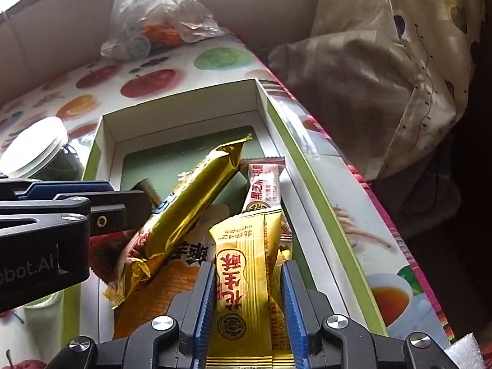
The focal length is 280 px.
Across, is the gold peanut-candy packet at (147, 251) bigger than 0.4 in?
Yes.
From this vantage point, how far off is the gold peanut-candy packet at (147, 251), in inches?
5.4 in.
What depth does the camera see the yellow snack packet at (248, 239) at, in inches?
4.6 in from the camera.
